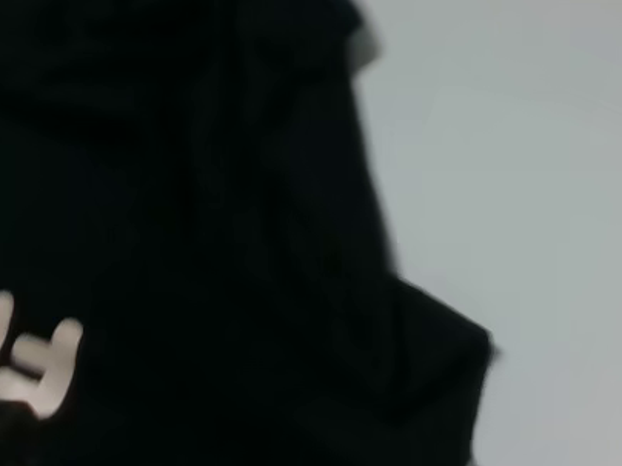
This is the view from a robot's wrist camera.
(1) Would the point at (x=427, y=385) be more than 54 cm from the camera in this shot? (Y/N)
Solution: N.
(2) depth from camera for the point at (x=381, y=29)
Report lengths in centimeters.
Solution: Estimated at 54.3 cm.
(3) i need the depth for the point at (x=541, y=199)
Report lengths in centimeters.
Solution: It's roughly 49.3 cm from the lens.
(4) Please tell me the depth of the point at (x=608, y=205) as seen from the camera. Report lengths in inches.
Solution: About 19.4 in.
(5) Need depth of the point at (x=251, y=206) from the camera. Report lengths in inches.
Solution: The camera is 18.6 in from the point at (x=251, y=206).
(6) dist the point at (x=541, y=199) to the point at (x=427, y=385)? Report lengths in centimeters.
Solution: 13.2 cm or so.
